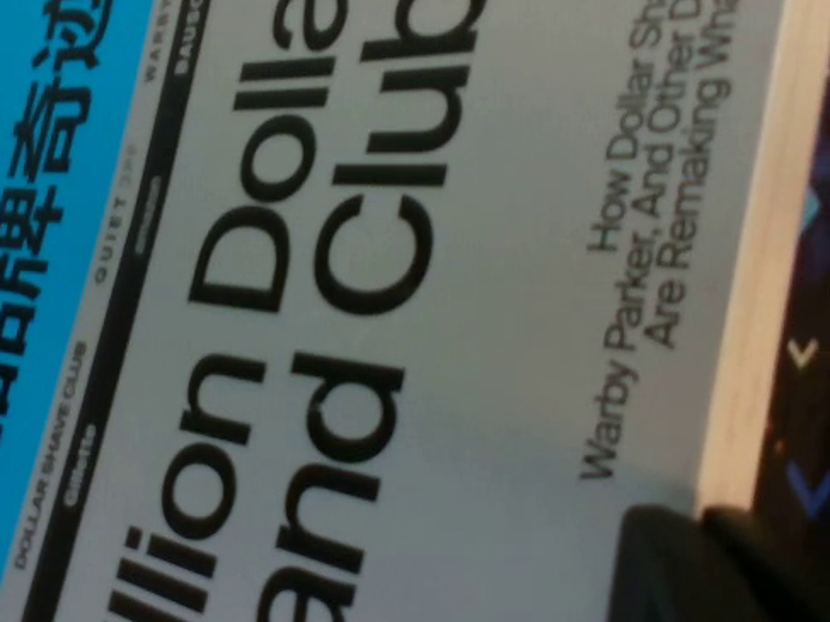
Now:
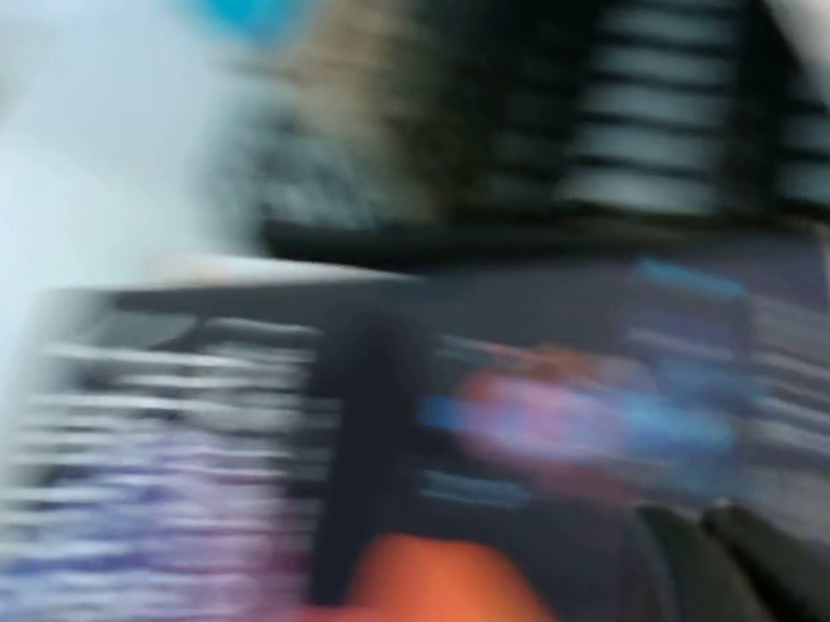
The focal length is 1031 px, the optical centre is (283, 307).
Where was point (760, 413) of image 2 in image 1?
out of view
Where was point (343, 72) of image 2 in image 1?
out of view
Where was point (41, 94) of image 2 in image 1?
out of view
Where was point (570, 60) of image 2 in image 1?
out of view
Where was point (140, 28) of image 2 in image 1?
out of view
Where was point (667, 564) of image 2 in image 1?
on the gripper
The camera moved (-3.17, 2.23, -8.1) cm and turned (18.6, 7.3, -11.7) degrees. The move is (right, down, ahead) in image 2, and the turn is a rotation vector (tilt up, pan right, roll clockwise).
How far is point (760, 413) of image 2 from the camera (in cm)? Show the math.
In image 1: out of view, so can't triangulate
Depth by eye ≈ 21.8 cm
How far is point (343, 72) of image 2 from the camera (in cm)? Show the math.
In image 1: out of view, so can't triangulate
Depth by eye ≈ 38.2 cm
